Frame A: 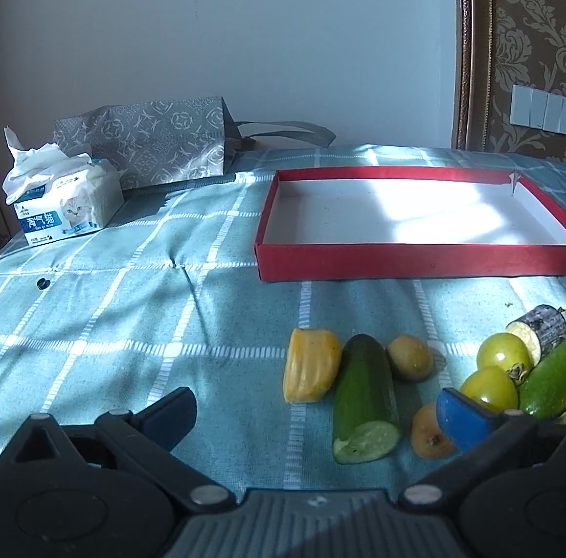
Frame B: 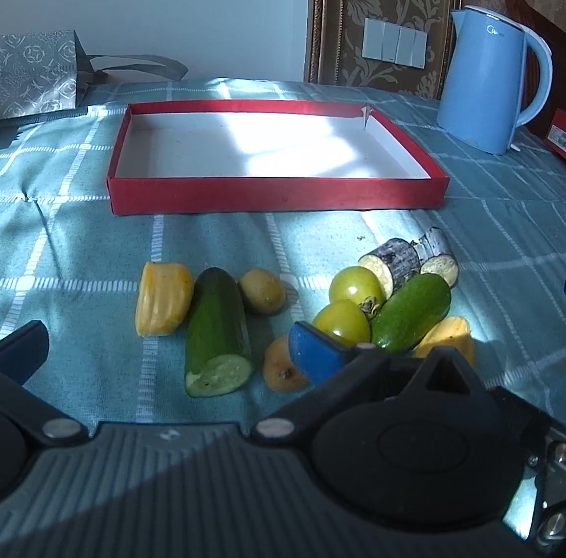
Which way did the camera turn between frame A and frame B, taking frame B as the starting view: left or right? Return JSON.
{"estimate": "left"}

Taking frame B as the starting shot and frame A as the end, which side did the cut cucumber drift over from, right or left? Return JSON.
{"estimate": "left"}

